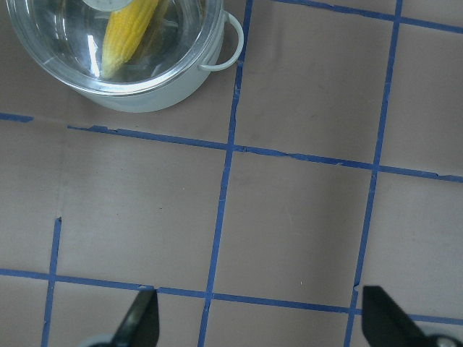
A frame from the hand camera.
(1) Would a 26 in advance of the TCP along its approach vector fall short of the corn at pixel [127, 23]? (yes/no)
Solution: No.
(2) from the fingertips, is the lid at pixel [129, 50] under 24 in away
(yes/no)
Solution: Yes.
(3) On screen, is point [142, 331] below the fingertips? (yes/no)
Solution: Yes.
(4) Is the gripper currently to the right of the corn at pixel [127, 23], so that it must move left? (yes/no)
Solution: Yes.
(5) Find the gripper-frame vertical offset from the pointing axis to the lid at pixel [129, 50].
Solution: Up: 7.3 in.
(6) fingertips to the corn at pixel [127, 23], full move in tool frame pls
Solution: Left: 5.6 in / up: 8.4 in / forward: 11.0 in.
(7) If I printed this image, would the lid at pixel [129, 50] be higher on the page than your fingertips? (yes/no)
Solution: Yes.
